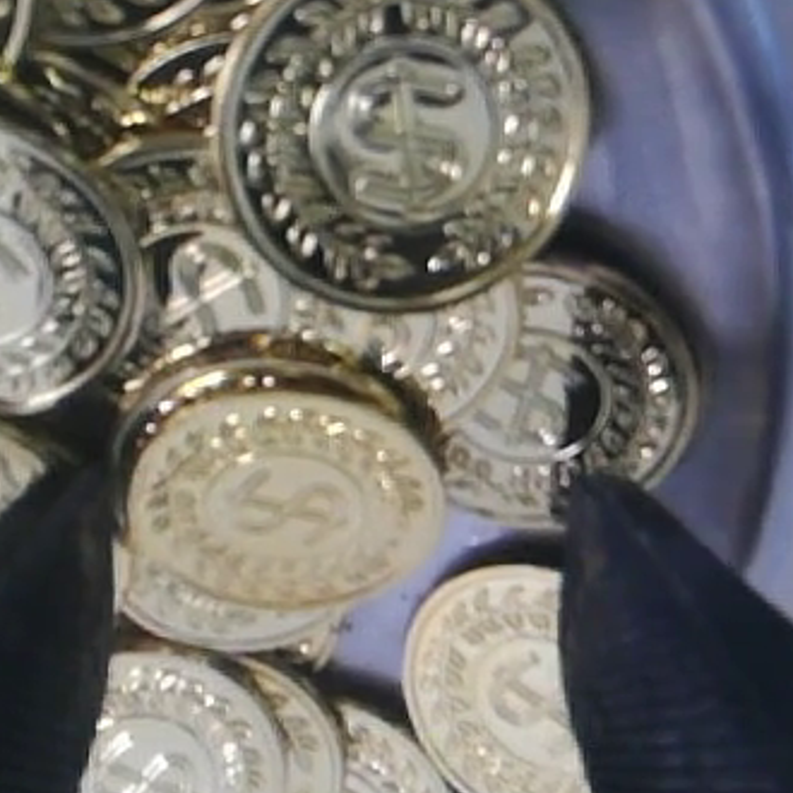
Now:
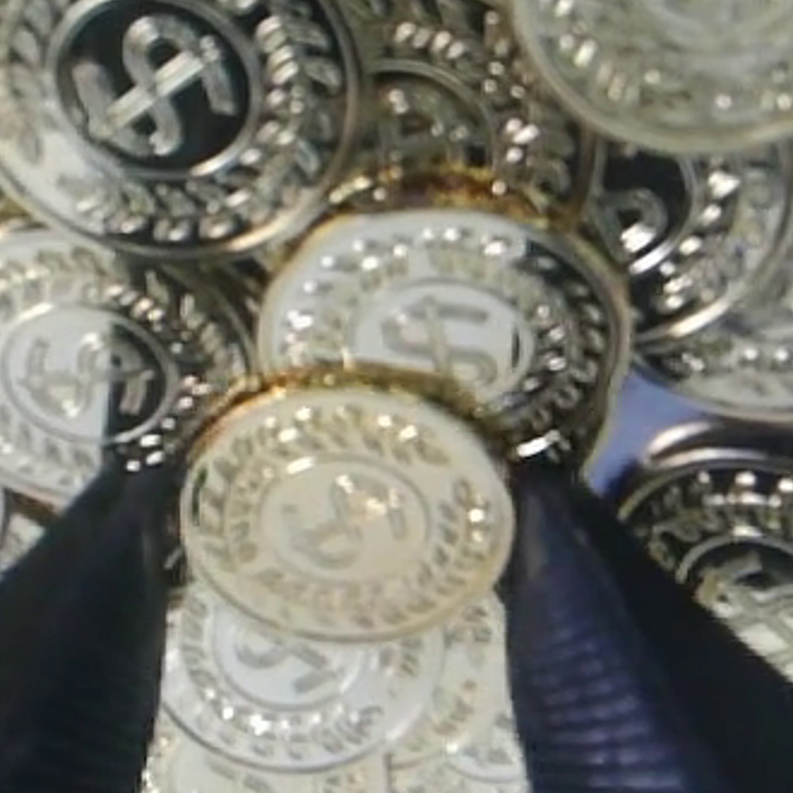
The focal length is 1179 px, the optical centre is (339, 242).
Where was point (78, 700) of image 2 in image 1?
on the gripper
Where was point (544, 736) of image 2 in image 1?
on the gripper
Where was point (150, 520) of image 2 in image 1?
on the gripper
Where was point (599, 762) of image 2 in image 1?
on the gripper
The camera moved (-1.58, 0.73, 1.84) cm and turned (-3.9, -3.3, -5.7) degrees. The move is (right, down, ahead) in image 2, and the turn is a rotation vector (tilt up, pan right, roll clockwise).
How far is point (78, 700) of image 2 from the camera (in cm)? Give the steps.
In image 1: it moves with the camera, so can't triangulate
Estimated depth ≈ 8.4 cm
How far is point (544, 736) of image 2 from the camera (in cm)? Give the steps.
In image 1: it moves with the camera, so can't triangulate
Estimated depth ≈ 10.4 cm
